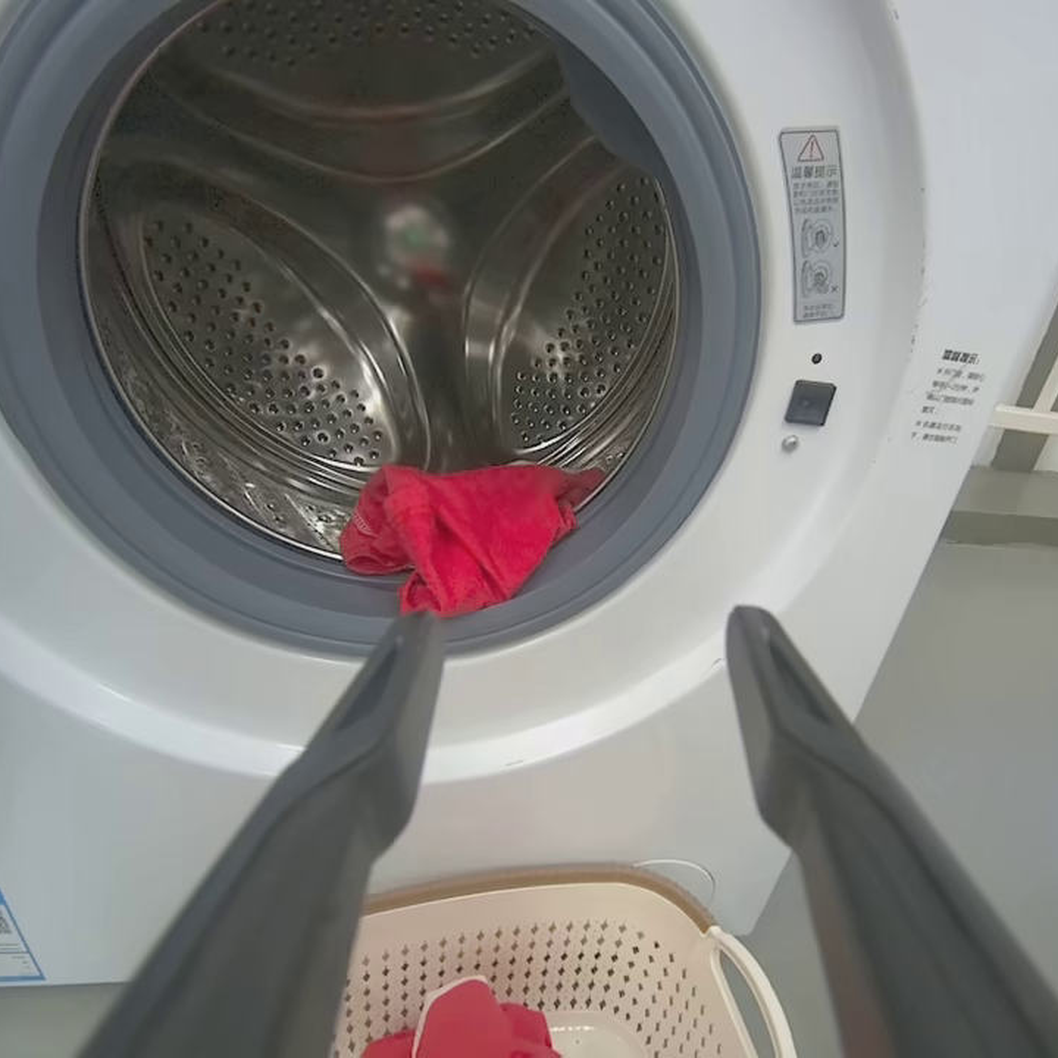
From this photo, how wide is the red cloth at <468, 526>?
Answer:
My estimate is 7.8 centimetres.
Longest side of the red cloth at <468, 526> — how long?
Answer:
11.8 centimetres end to end.
How far off is the red cloth at <468, 526> from the washing machine at <604, 310>?
Answer:
That's roughly 37.5 centimetres.
